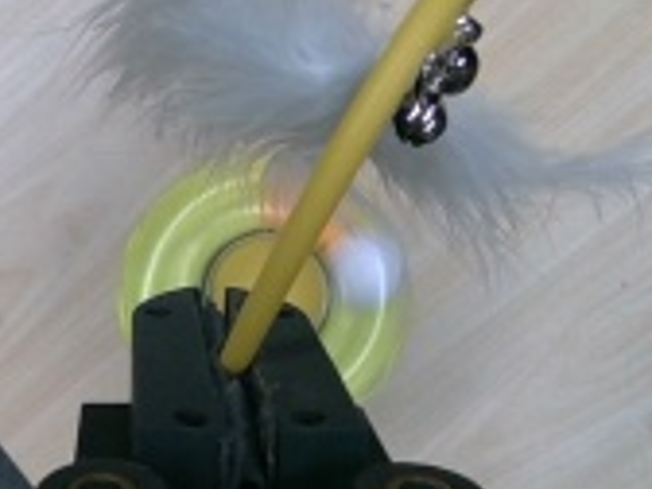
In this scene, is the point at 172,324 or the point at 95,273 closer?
the point at 172,324

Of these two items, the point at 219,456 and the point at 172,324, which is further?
the point at 172,324

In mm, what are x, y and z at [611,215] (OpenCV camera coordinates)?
(102, -10, 343)

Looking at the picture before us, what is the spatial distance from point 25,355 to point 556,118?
0.23 meters

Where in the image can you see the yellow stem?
[327,184]

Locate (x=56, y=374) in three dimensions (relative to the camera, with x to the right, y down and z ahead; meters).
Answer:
(-0.113, 0.055, 0.340)

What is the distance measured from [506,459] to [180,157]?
0.573ft

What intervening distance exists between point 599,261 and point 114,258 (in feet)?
0.61

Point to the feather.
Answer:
(289, 44)

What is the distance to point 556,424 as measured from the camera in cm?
34.4

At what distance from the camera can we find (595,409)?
1.128 ft

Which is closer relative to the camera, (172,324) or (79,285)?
(172,324)

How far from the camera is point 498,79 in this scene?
34.2cm

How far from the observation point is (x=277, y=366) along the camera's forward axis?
0.322ft

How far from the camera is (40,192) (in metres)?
0.34

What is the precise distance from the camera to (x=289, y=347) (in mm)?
108

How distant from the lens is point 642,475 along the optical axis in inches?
13.56

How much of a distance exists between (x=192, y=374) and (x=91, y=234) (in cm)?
25.9

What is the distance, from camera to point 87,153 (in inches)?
13.37
